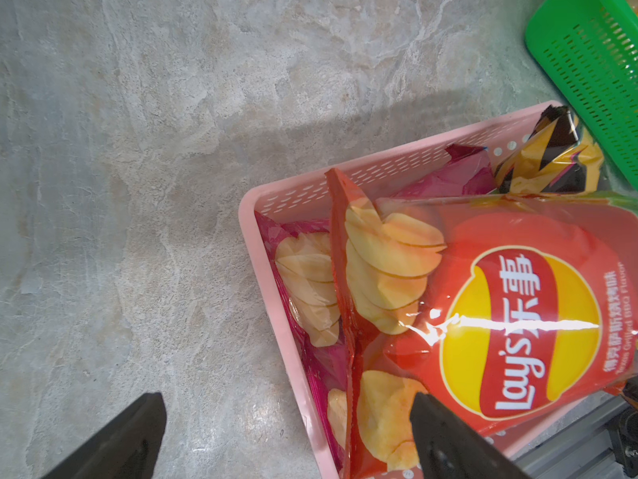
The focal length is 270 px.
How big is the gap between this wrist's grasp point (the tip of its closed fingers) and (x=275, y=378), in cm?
17.0

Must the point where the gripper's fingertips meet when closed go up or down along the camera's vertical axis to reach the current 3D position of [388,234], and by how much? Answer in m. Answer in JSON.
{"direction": "up", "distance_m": 0.056}

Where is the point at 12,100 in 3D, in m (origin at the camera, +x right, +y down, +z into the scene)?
(-0.247, -0.105, 0.192)

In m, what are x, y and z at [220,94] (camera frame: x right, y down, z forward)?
(-0.097, -0.132, 0.255)

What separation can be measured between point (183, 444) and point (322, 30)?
40.5cm

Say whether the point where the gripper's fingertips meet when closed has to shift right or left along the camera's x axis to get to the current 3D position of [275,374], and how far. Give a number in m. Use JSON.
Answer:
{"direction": "left", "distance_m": 0.032}

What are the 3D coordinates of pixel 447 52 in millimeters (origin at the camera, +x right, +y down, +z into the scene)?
(155, -216, 359)

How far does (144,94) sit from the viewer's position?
230 mm

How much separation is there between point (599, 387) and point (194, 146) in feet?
1.017

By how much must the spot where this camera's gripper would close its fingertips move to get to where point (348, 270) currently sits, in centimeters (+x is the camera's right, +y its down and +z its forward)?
(2.4, -3.9, 4.3)

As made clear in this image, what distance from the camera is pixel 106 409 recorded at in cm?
19.3

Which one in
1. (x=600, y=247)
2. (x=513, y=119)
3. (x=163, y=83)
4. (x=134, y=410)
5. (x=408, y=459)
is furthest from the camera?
(x=513, y=119)

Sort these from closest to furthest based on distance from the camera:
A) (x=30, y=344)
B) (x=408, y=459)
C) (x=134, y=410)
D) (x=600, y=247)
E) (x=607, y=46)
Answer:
1. (x=134, y=410)
2. (x=408, y=459)
3. (x=600, y=247)
4. (x=30, y=344)
5. (x=607, y=46)

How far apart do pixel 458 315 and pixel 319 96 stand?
251 millimetres

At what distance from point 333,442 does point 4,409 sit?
0.245 meters

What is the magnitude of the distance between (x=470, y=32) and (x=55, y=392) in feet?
1.880

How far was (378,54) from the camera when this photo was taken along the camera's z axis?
1.062 ft

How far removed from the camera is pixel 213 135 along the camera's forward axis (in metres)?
0.249

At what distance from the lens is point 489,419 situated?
5.11 inches

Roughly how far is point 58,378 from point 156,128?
0.209 meters

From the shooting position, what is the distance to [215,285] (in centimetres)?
23.5

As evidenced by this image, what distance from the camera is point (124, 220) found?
21.3cm

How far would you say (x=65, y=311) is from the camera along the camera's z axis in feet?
0.624

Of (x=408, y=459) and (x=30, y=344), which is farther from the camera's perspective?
(x=30, y=344)

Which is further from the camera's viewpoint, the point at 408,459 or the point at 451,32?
the point at 451,32

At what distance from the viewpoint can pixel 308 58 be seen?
11.54 inches

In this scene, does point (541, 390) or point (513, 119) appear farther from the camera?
point (513, 119)
